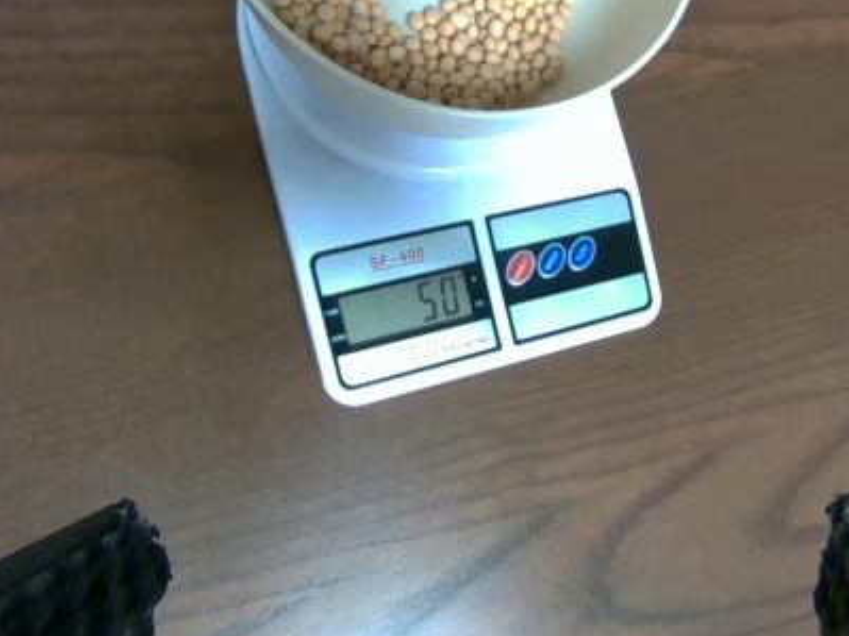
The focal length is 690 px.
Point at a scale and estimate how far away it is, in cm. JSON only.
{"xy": [471, 245], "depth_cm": 28.6}
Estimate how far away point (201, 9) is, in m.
0.290
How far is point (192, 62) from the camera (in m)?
0.286
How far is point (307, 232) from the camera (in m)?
0.267
